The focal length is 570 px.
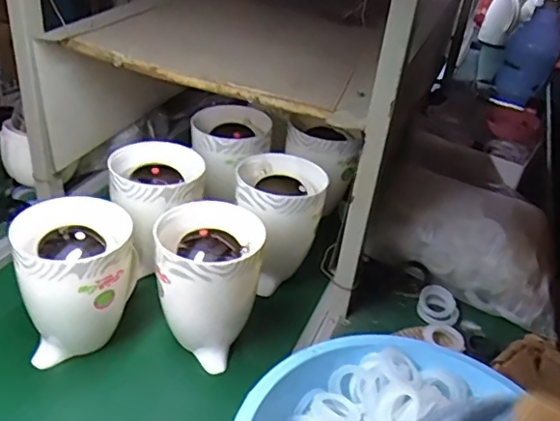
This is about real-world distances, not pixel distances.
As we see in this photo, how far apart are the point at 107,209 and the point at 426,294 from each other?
543mm

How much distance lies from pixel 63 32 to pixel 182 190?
0.329m

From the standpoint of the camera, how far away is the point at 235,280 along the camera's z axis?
0.732 metres

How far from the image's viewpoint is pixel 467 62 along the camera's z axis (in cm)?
176.0

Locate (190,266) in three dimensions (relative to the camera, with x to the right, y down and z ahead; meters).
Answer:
(-0.112, 0.071, 0.710)

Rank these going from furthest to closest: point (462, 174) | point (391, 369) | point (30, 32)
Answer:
point (462, 174) → point (30, 32) → point (391, 369)

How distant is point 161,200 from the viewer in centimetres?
86.3

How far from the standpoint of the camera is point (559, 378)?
2.787ft

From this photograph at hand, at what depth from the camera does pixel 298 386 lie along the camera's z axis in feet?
2.179

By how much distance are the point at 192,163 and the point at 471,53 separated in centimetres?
112.2

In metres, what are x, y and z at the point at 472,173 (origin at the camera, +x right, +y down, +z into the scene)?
(0.423, -0.082, 1.243)

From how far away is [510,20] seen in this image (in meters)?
2.443

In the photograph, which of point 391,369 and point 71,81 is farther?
point 71,81

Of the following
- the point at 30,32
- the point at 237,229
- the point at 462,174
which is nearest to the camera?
the point at 237,229

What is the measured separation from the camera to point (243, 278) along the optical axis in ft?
2.414

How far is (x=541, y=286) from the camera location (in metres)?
0.929

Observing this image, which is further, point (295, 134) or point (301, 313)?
point (295, 134)

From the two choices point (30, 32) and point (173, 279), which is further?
point (30, 32)

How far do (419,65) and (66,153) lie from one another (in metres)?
0.964

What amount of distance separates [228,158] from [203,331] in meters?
0.352

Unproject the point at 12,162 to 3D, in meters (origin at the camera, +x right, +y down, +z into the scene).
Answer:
(-0.517, -0.092, 1.091)

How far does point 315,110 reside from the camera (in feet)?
2.637

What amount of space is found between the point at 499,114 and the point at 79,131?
960 millimetres
